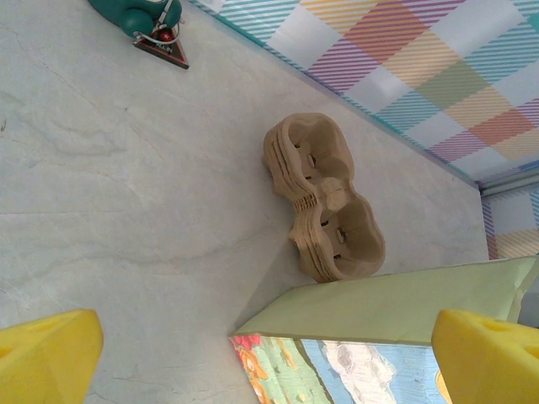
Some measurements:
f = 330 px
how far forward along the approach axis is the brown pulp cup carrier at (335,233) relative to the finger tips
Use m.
Close to 0.308 meters.

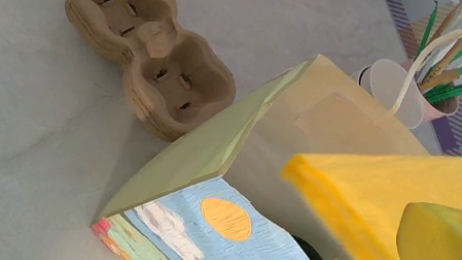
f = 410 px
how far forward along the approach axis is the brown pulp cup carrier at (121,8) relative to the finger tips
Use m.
Close to 0.396 meters.

